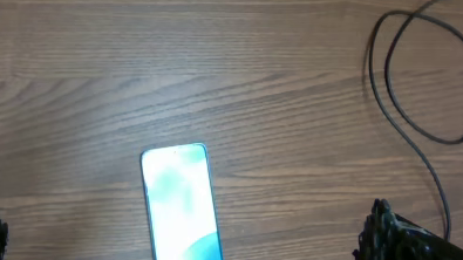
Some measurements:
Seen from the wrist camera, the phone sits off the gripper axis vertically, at 25.8 centimeters down.
